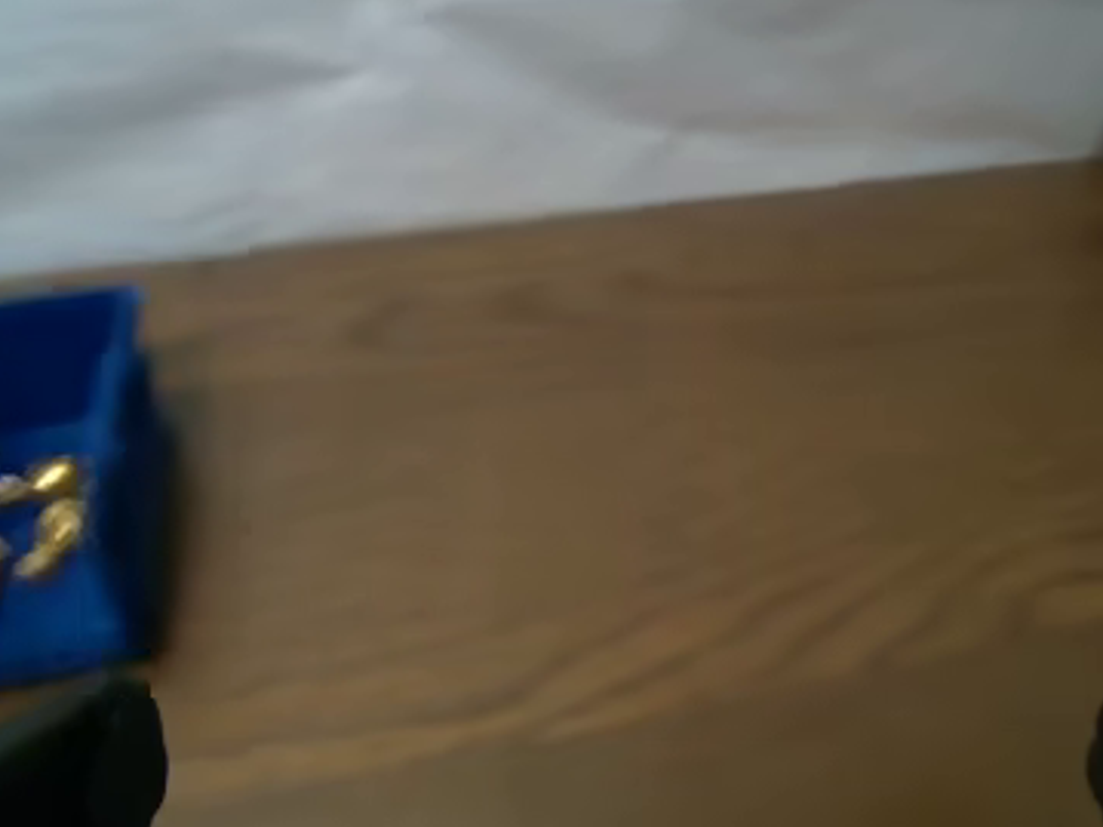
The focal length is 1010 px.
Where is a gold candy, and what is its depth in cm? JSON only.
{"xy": [44, 564], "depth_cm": 43.6}
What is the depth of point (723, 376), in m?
0.552
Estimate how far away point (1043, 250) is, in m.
0.652
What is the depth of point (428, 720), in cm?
39.9
